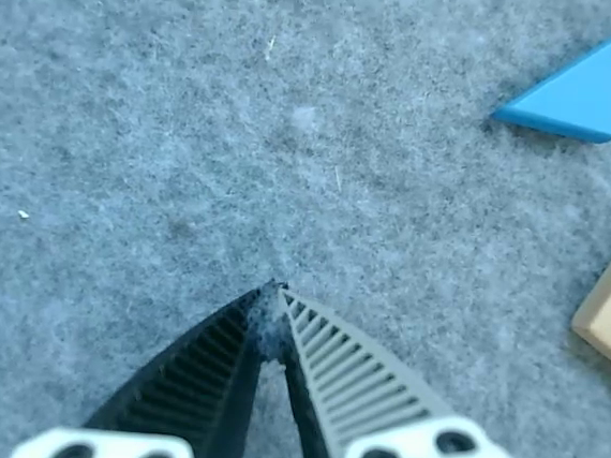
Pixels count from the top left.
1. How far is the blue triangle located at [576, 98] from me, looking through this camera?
132 millimeters
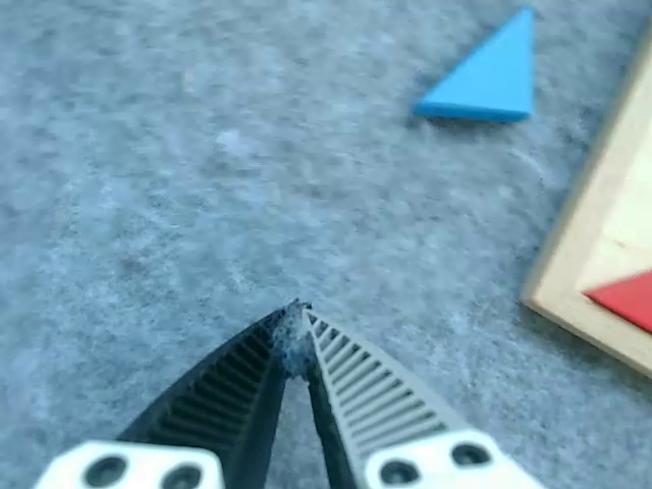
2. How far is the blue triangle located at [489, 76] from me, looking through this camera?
131 millimeters
